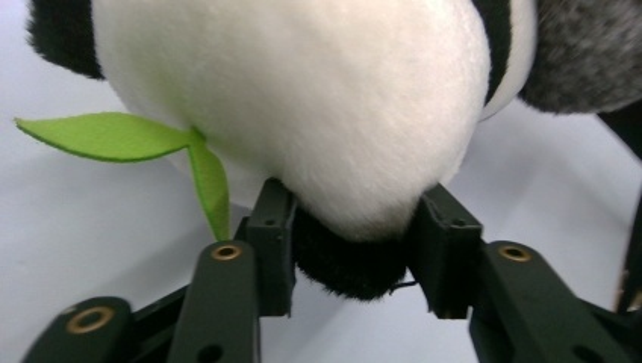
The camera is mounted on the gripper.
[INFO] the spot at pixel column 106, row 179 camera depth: 14.6 centimeters.
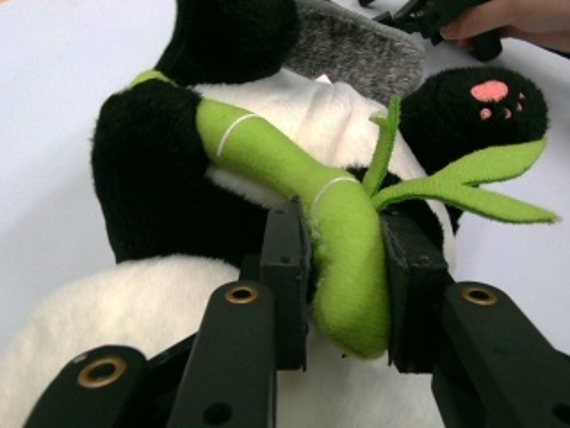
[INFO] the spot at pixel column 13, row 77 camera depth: 26.8 centimeters.
